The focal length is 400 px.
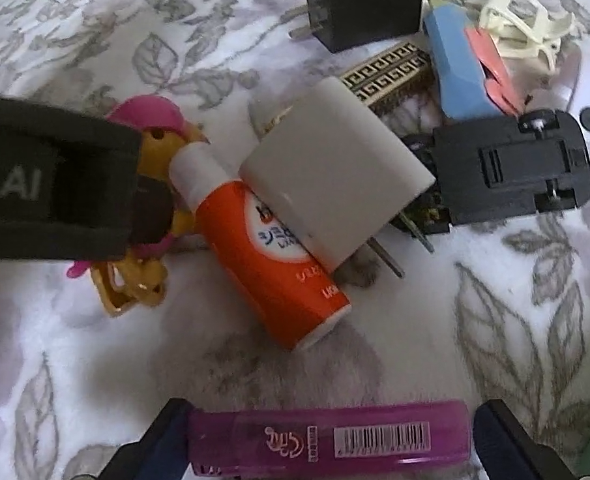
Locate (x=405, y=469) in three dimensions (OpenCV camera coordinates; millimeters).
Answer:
(29, 62, 92)

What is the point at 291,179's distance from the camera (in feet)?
0.36

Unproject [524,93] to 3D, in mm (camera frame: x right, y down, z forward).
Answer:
(107, -75, 162)

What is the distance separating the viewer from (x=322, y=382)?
113mm

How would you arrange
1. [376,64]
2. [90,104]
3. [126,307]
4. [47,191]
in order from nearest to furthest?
[47,191] → [126,307] → [376,64] → [90,104]

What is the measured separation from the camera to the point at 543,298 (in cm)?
11.7

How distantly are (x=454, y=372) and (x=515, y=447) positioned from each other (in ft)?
0.12

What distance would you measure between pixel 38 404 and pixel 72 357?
0.02 meters

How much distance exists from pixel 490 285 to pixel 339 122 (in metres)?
0.07

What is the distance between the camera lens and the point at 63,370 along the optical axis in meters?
0.12

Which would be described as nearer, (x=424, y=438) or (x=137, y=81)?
(x=424, y=438)

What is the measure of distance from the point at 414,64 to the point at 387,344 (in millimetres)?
116

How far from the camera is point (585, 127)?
4.29 inches

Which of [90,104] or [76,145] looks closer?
[76,145]

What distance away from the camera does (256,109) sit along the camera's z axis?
0.548ft

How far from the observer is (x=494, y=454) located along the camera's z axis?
8.2cm

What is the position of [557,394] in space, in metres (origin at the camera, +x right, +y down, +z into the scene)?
(0.084, 0.048, 0.102)

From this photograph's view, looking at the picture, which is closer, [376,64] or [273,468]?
[273,468]

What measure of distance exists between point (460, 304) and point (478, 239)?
0.03 m

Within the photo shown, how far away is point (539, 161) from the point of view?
0.11 m

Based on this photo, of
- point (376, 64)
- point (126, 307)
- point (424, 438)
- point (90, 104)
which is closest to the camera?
point (424, 438)

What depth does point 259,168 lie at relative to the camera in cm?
11.4
